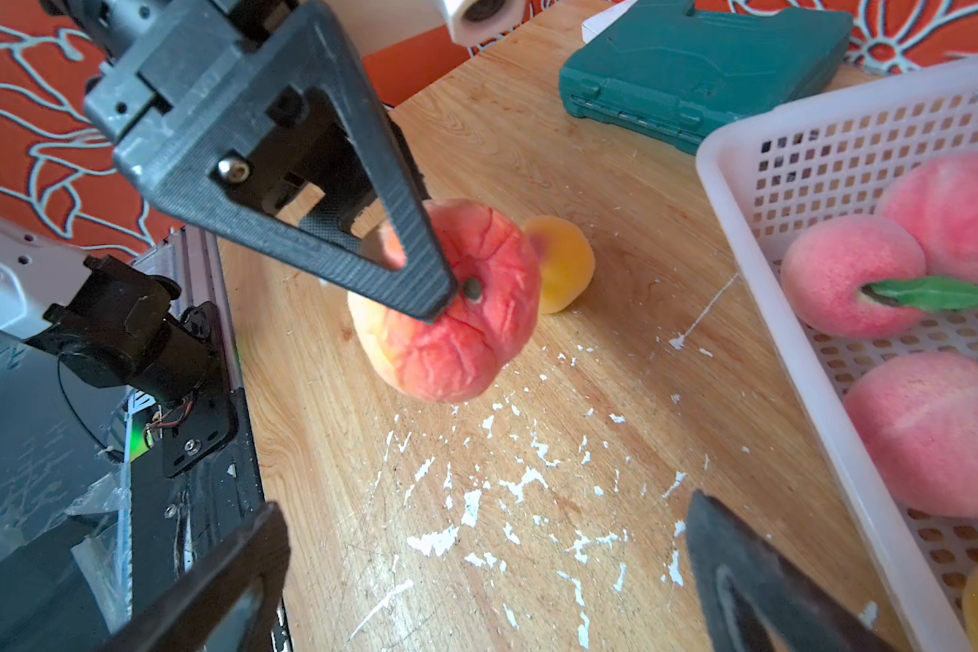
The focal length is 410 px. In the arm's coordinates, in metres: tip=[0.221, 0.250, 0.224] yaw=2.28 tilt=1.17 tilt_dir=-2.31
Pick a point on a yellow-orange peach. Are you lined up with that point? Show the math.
Yellow-orange peach: at (563, 261)
Going straight down, the gripper lands at: (579, 603)
Offset right in the picture ≈ 0.020 m (as if seen from straight overhead; perspective puts the point's pixel left of the landing spot)
Offset up in the picture ≈ 0.197 m
Picture right, in the arm's axes = (cos(yaw), sin(yaw)) = (cos(2.28), sin(2.28)) = (-0.651, 0.759)
Picture up, in the arm's axes = (-sin(yaw), cos(yaw)) = (-0.759, -0.651)
Move = offset right * picture right + offset up * picture up = 0.020 * (-0.651, 0.759) + 0.197 * (-0.759, -0.651) = (-0.163, -0.113) m
Goal = tip + move = (0.221, 0.250) + (-0.163, -0.113) = (0.058, 0.137) m
Distance to move = sqrt((-0.163)^2 + (-0.113)^2) = 0.198 m
Lined up (within 0.02 m)? 0.198 >= 0.02, so no
